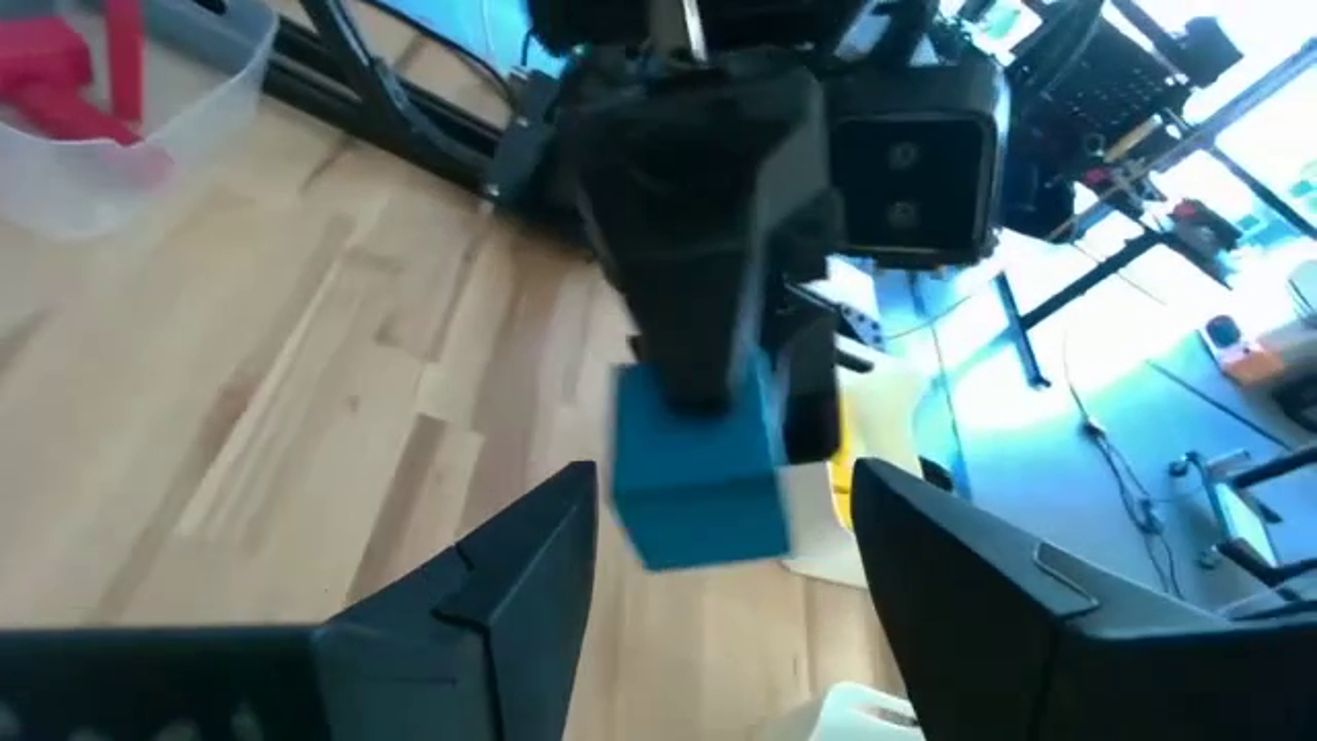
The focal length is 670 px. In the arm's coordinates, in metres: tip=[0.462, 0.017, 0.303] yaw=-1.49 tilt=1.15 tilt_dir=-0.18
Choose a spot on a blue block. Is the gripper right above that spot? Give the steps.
Blue block: pixel (696, 492)
Going straight down, the gripper lands at: (734, 487)
Gap right in the picture ≈ -0.005 m
Gap up in the picture ≈ 0.000 m
Picture right, in the arm's axes = (cos(yaw), sin(yaw)) = (cos(-1.49), sin(-1.49)) = (0.081, -0.997)
Picture up, in the arm's axes = (-sin(yaw), cos(yaw)) = (0.997, 0.081)
Move = gap right · picture right + gap up · picture up = -0.005 · (0.081, -0.997) + 0.000 · (0.997, 0.081) = (0.000, 0.005) m
New position = tip + move = (0.462, 0.017) + (0.000, 0.005) = (0.462, 0.022) m
Length of the move = √(0.000² + 0.005²) = 0.005 m
Lined up (within 0.02 m)? 0.005 < 0.02, so yes
